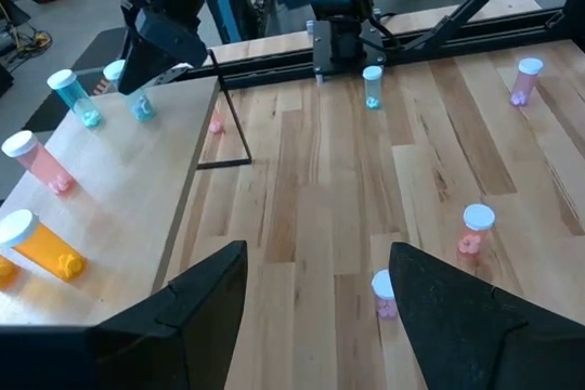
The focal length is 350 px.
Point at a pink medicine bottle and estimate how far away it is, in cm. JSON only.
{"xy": [478, 216], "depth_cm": 33.1}
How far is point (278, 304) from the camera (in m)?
0.38
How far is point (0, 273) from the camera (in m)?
0.27
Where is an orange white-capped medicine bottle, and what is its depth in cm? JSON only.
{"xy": [21, 232], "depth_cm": 22.6}
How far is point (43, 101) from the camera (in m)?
2.54
